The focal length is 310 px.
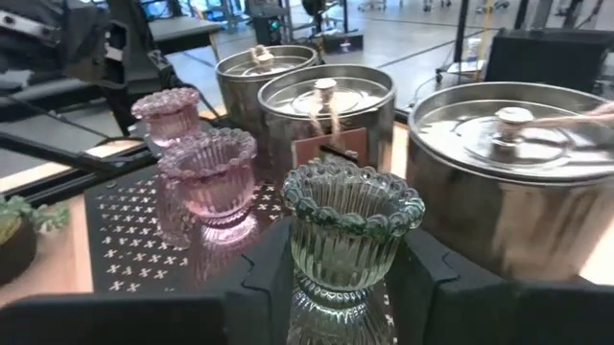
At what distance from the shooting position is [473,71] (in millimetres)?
2826

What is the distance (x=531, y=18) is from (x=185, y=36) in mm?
2571

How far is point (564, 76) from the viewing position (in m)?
1.929

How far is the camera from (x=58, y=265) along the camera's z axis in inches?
15.26

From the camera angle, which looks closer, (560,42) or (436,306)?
(436,306)

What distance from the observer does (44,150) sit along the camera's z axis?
0.435 metres

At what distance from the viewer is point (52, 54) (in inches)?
9.93

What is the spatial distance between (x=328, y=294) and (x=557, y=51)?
253.2 cm

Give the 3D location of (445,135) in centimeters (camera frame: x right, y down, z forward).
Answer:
(5.8, -1.6, 12.7)

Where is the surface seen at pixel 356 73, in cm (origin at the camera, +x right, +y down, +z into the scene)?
(3.1, -6.2, 19.1)

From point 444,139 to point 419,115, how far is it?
16 millimetres

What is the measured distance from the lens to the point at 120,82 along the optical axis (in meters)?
0.299

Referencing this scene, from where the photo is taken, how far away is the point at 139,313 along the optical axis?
3.5 centimetres

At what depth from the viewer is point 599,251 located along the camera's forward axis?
324 millimetres

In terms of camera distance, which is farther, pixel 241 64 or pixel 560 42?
pixel 560 42

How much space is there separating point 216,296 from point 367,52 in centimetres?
424.4

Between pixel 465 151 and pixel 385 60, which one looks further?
pixel 385 60

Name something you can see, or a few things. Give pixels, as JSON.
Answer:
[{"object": "greenish ribbed glass cup", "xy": [352, 225]}]
